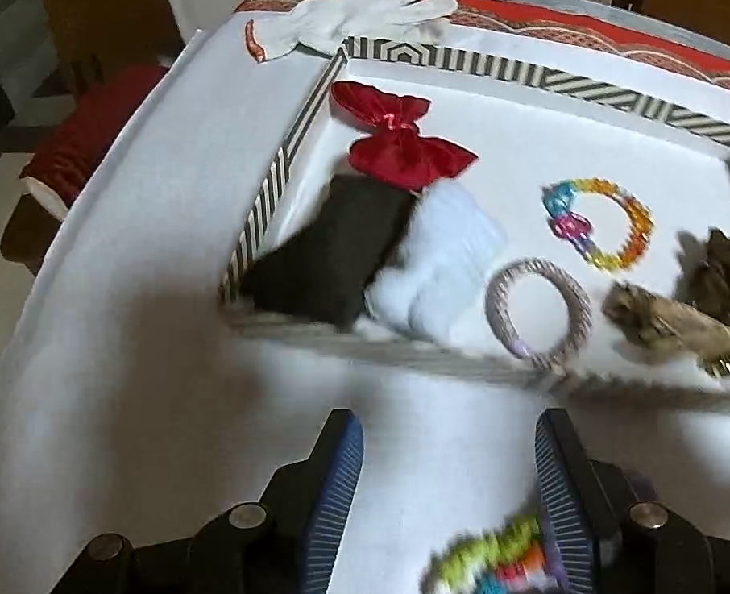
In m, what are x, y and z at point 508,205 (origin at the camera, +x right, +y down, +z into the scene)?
(0.086, -0.056, 0.287)

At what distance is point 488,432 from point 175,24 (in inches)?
36.75

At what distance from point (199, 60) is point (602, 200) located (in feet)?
1.133

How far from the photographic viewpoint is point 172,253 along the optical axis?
0.916ft

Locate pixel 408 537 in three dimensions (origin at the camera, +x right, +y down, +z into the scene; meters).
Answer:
(0.016, 0.106, 0.200)

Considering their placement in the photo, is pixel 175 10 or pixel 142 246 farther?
pixel 175 10

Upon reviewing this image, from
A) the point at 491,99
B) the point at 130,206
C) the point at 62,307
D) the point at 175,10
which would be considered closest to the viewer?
the point at 62,307

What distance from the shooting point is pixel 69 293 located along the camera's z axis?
0.268 metres

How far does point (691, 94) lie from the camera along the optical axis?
0.364 metres

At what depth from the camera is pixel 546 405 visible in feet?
0.746

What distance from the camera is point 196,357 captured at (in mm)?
246

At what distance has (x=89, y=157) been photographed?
78.9 cm

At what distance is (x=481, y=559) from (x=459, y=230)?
0.497 ft

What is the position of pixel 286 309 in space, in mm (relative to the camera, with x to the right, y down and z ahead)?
(-34, 5, 209)

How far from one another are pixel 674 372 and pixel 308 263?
19.9 centimetres

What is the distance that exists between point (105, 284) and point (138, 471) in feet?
0.372

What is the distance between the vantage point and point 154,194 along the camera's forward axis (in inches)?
11.94

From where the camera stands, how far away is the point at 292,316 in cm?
21.1

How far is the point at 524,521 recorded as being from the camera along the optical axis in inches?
7.68

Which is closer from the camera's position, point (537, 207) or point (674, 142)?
point (537, 207)

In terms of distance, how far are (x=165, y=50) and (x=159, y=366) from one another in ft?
2.831

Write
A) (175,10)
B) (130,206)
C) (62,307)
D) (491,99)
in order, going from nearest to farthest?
(62,307) < (130,206) < (491,99) < (175,10)

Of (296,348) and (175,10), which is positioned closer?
(296,348)
